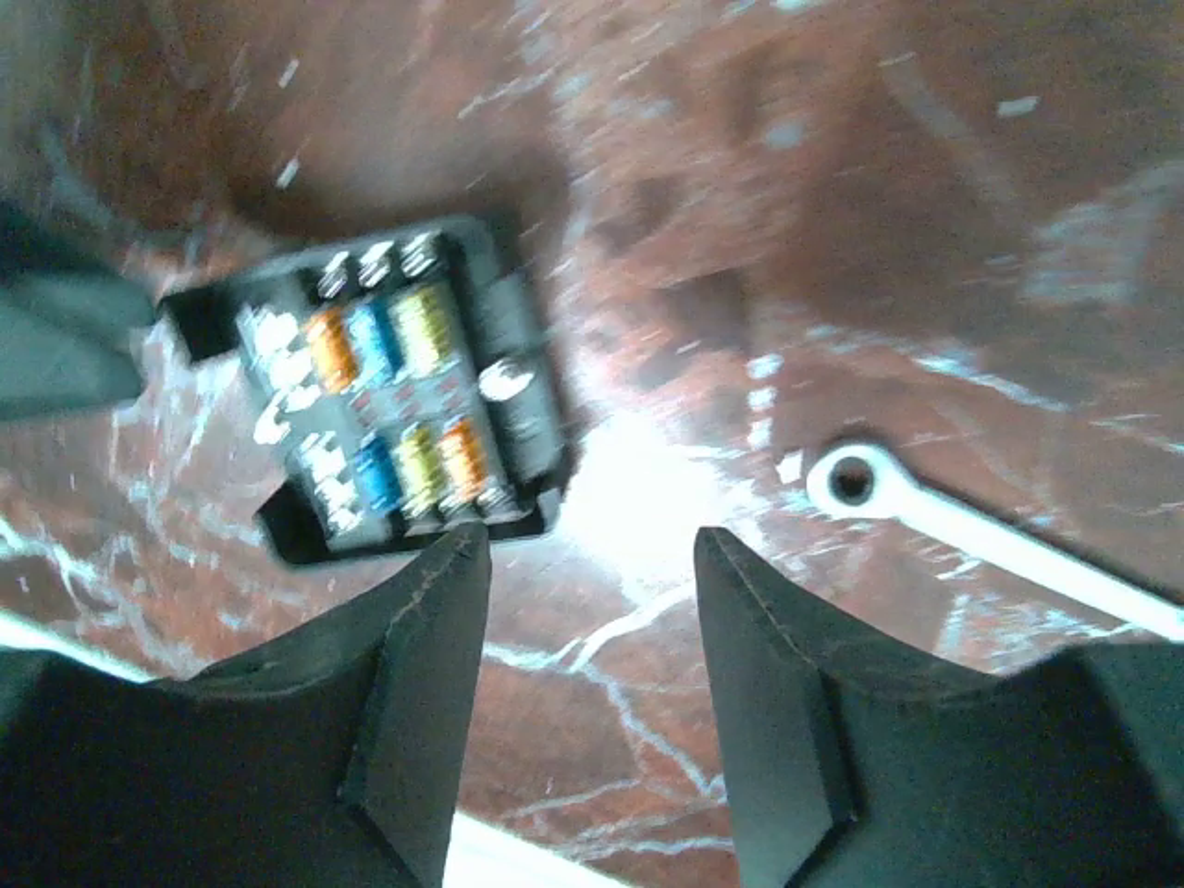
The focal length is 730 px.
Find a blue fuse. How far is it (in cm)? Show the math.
Pixel: (376, 472)
Opposite edges: (365, 444), (388, 511)
Size in pixels = sqrt((388 - 365)^2 + (511 - 444)^2) = 71 px
Real size ≈ 1.9 cm
Distance = focal length * real size / size in pixels = 730 * 1.9 / 71 = 19.5 cm
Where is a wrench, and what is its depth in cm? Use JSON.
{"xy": [857, 480], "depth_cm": 20.6}
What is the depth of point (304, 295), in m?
0.183
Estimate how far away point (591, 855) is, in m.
0.287
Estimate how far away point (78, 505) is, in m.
0.252
